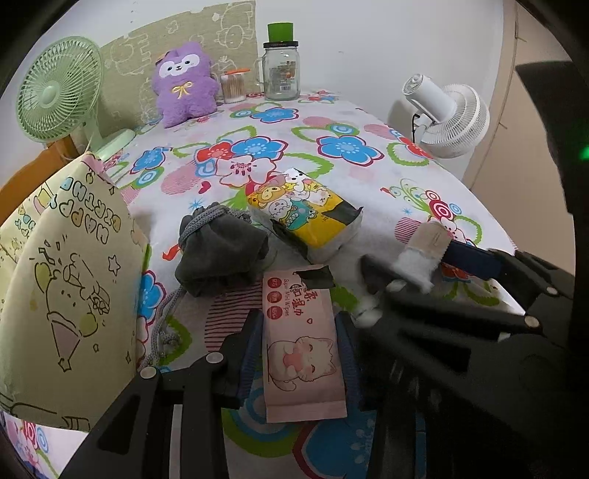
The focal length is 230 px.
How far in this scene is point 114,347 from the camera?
3.46 inches

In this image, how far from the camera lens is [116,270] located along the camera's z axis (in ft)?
0.361

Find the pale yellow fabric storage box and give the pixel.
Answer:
(63,280)

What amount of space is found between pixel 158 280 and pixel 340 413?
150mm

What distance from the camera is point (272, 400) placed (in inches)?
3.77

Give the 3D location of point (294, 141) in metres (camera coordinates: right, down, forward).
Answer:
(-0.003, -0.150, 0.266)

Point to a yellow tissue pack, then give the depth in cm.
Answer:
(306,217), 14.5 cm

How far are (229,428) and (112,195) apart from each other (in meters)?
0.164

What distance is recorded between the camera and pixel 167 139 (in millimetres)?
314

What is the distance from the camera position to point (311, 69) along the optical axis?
465 millimetres

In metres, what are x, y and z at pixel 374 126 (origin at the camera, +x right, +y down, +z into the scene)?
(0.127, -0.216, 0.312)

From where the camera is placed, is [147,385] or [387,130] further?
[387,130]

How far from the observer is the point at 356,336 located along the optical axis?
0.093 m

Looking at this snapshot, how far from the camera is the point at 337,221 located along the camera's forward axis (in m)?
0.144

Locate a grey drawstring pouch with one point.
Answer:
[221,251]

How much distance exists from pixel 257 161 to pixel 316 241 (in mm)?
150

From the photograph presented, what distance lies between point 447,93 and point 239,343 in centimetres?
84.4

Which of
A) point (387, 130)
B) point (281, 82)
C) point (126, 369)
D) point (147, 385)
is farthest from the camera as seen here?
point (281, 82)

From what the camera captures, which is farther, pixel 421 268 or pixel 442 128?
pixel 442 128

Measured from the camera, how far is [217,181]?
216mm
